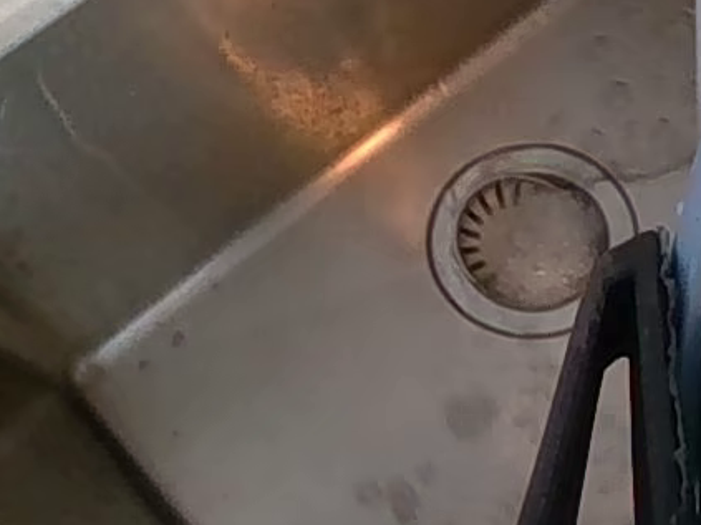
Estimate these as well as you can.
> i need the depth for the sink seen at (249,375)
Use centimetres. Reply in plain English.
From the lens, the sink seen at (249,375) is about 59.7 centimetres away.
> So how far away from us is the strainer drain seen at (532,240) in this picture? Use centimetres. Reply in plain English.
Along the camera's viewing axis, the strainer drain seen at (532,240) is 59.9 centimetres out.
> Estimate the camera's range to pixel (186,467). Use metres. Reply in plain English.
From where the picture was taken, pixel (186,467) is about 0.581 metres away.
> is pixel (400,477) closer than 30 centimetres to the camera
No.
